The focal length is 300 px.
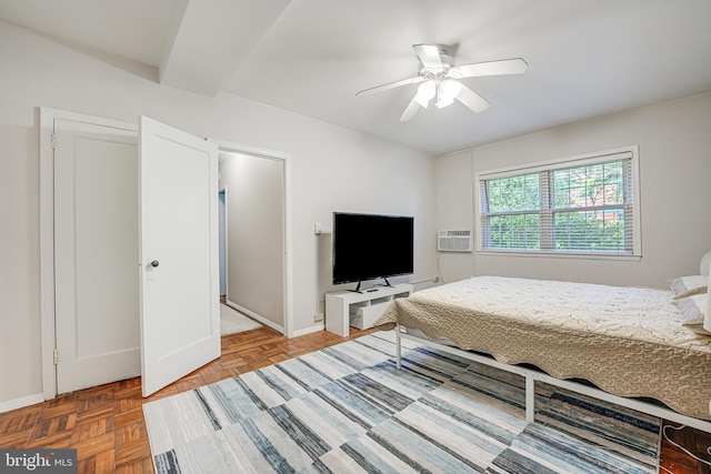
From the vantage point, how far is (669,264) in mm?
3107

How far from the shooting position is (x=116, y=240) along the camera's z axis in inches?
90.6

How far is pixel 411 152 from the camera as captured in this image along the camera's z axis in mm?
4727

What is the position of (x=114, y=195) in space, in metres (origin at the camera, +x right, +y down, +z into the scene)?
(-1.83, -0.31, 2.29)

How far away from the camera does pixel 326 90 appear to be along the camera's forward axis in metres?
2.78

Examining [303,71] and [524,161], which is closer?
[303,71]

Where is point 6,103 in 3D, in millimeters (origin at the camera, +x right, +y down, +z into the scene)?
(-2200, -839, 1892)

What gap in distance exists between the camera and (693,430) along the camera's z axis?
65.7 inches

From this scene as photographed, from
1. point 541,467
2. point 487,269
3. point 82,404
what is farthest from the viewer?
point 487,269

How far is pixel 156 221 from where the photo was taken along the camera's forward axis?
2164 mm

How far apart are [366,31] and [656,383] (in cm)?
249

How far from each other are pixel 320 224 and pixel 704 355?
3.03 metres

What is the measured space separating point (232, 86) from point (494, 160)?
3.58 meters

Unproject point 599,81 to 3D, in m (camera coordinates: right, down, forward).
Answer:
(2.14, -1.37, 2.64)

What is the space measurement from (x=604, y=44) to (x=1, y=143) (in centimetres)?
404

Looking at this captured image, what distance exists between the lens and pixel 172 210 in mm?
2311

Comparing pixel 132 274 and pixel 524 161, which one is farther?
pixel 524 161

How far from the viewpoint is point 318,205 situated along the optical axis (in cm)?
352

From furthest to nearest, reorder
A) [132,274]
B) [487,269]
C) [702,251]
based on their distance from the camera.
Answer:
[487,269] > [702,251] > [132,274]

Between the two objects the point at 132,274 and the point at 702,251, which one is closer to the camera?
the point at 132,274

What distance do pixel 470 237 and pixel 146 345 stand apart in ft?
13.8

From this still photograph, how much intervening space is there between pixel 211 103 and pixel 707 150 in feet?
15.5

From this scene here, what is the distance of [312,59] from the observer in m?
2.27
